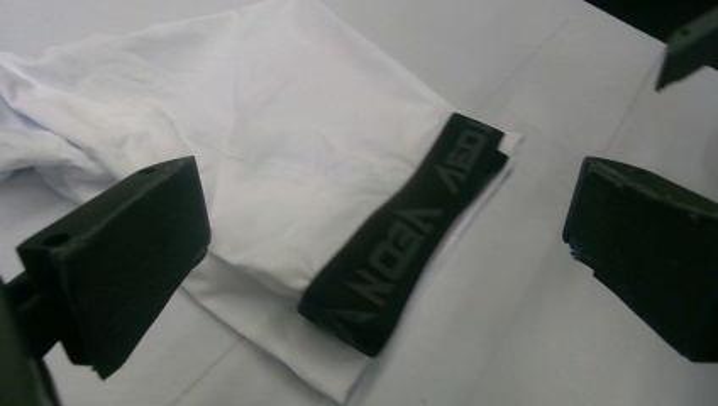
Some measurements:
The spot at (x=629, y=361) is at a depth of 188 mm.
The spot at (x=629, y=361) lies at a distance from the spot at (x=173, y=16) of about 352 mm.
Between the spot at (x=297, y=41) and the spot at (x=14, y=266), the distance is 208 mm.
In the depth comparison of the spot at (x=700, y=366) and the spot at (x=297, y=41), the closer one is the spot at (x=700, y=366).
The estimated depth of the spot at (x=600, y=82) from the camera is 325 mm.
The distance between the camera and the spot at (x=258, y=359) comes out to 154 mm.
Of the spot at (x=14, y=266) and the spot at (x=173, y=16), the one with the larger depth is the spot at (x=173, y=16).
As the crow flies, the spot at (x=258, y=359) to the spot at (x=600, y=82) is 355 mm.
